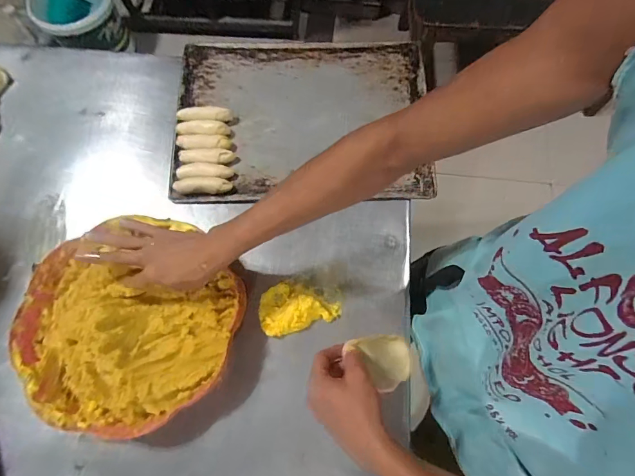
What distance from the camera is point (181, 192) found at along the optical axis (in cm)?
64.4

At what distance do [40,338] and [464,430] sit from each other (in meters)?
0.596

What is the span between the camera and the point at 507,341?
37.6 centimetres

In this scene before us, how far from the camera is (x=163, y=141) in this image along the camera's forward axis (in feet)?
2.200

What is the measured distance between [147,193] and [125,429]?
1.174 feet

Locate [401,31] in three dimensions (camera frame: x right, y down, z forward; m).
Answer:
(0.421, -1.025, 1.851)

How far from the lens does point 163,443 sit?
0.539 metres

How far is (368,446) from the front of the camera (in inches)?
14.19

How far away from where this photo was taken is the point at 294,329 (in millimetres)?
570

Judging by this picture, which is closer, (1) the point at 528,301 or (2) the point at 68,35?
(1) the point at 528,301

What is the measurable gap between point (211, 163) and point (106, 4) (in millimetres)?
1256

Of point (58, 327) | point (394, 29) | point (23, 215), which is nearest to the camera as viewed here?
point (58, 327)

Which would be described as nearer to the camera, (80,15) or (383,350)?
(383,350)

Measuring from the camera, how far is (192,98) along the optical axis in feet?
2.301

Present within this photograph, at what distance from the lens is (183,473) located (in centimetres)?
52.0

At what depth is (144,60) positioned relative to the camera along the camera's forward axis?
727mm

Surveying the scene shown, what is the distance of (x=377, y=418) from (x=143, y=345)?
0.348 m

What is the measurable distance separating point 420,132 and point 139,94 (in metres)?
0.571

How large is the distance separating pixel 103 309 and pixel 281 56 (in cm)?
54.4

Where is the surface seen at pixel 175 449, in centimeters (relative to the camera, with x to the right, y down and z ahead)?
(-19.8, 29.6, 53.6)

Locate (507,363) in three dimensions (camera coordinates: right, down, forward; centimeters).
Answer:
(17.8, 11.7, 34.6)

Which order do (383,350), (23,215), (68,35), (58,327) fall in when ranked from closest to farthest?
(383,350), (58,327), (23,215), (68,35)

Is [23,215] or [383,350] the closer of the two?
[383,350]
